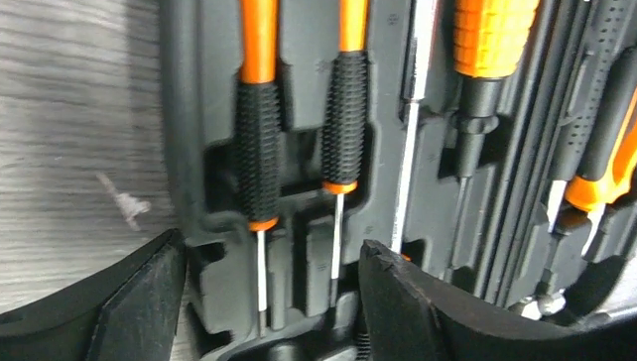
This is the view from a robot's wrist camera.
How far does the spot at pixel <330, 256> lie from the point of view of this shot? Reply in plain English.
0.150 m or so.
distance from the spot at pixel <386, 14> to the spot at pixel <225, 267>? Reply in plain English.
Just about 0.089 m.
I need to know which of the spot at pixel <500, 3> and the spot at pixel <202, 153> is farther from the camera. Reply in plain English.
The farther one is the spot at pixel <500, 3>.
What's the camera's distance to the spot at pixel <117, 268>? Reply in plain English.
About 0.100 m from the camera.
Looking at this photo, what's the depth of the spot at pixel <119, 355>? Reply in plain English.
Approximately 0.084 m.
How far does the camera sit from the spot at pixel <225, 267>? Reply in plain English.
Roughly 0.131 m.
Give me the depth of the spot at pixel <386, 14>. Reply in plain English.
The camera is 0.127 m from the spot at pixel <386, 14>.
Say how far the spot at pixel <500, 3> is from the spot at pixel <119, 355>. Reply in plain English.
About 0.149 m apart.
